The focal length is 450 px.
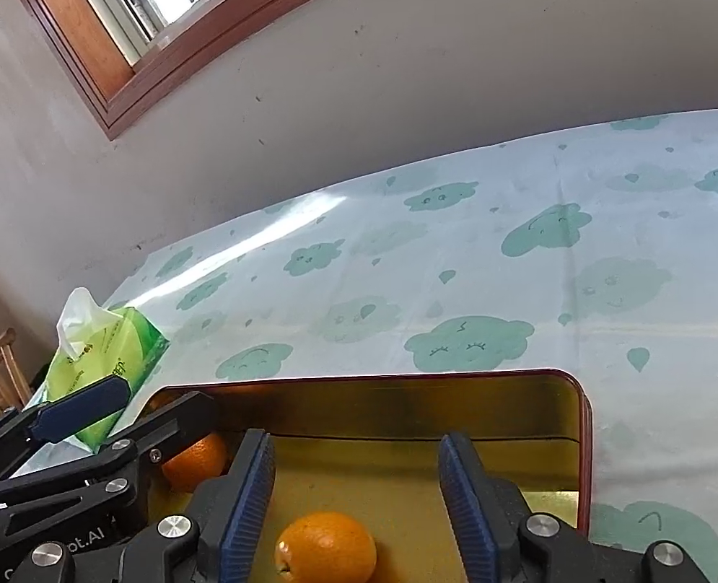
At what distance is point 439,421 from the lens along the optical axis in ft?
0.58

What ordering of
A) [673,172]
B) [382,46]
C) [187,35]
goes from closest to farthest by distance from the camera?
[673,172], [382,46], [187,35]

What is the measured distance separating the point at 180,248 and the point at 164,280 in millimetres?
77

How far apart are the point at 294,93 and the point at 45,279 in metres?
1.40

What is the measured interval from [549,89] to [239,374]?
44.8cm

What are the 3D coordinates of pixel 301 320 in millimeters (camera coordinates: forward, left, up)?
(329, 42, -21)

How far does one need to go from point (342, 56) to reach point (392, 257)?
336mm

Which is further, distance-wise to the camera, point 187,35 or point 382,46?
point 187,35

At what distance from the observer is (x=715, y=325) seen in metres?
0.16

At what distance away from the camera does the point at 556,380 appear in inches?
5.31

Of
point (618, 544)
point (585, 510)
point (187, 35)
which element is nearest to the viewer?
point (585, 510)

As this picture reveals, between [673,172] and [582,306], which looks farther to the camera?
[673,172]

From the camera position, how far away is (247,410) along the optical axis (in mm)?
226

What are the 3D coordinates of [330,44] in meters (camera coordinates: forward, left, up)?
(0.512, 0.036, 0.321)

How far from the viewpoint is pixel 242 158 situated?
2.279 feet

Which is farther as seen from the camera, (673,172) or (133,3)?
(133,3)

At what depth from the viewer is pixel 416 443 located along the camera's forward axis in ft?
0.64

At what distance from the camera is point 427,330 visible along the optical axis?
258 millimetres

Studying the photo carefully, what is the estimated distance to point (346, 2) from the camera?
1.523ft

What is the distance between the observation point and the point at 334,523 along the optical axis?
6.09 inches

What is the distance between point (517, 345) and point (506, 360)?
11mm

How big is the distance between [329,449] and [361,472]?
0.03 m

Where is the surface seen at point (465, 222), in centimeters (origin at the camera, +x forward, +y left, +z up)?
(32.9, -8.1, 5.3)
